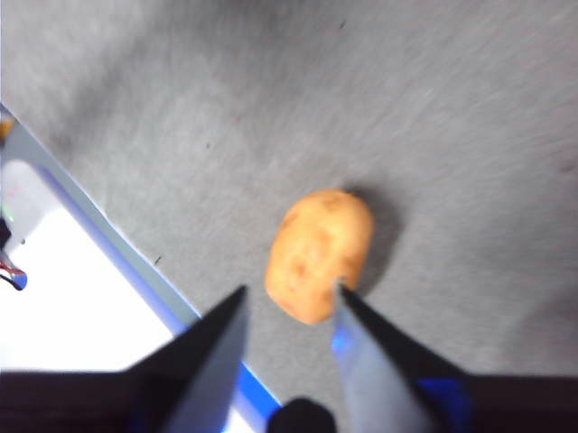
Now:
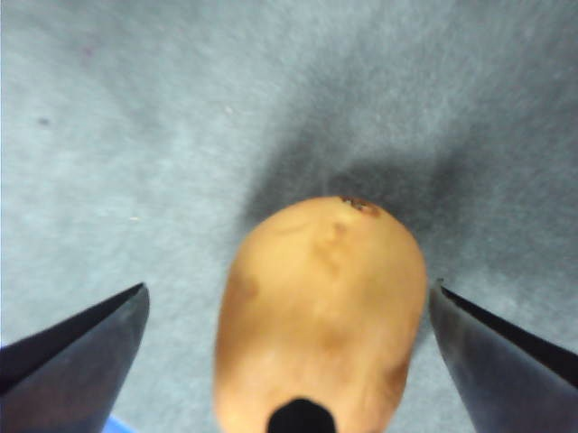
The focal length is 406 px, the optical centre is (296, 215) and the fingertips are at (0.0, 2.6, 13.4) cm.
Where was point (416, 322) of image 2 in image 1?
[363, 244]
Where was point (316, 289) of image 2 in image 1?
[321, 216]
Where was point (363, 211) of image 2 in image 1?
[348, 194]
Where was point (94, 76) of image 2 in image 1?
[238, 129]
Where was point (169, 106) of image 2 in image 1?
[271, 148]
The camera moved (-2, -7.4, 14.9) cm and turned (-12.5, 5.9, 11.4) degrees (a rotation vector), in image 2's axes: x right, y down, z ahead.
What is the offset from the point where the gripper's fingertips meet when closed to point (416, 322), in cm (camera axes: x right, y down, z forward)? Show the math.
Same point in image 1: (363, 244)
Lens distortion: small
Without the rotation = (363, 244) rotated by (12.5, -5.9, -11.4) degrees = (317, 146)
Disparity in y = 146 - 322 = -176 px
Pixels from centre = 146 - 215 = -69 px
Depth = (focal length * move down - pixels from centre * move ahead) / disparity = (406 * (-7.4) - (-69) * 14.9) / (-176) = (-3004.4 - (-1028.1)) / (-176) = -1976.3 / (-176) = 11.2 cm
Right of the camera = (x - centre x) * depth / focal length = (416 - 296) * 11.2 / 406 = 3.3 cm
Down from the camera = (y - centre y) * depth / focal length = (322 - 215) * 11.2 / 406 = 3.0 cm
From the fingertips = (right, down, depth) - fingertips = (3.3, 3.0, 11.2) - (0.0, 2.6, 13.4) = (3.3, 0.4, -2.2) cm
Between the fingers? maybe
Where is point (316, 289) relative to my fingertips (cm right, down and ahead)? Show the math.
Same point in image 1: (321, 216)
Lens distortion: small
Without the rotation = (321, 216) rotated by (12.5, -5.9, -11.4) degrees = (270, 126)
Disparity in y = 126 - 289 = -163 px
Pixels from centre = 126 - 215 = -89 px
Depth = (focal length * move down - pixels from centre * move ahead) / disparity = (406 * (-7.4) - (-89) * 14.9) / (-163) = (-3004.4 - (-1326.1)) / (-163) = -1678.3 / (-163) = 10.3 cm
Right of the camera = (x - centre x) * depth / focal length = (316 - 296) * 10.3 / 406 = 0.5 cm
Down from the camera = (y - centre y) * depth / focal length = (289 - 215) * 10.3 / 406 = 1.9 cm
From the fingertips = (right, down, depth) - fingertips = (0.5, 1.9, 10.3) - (0.0, 2.6, 13.4) = (0.5, -0.7, -3.1) cm
Between the fingers? no
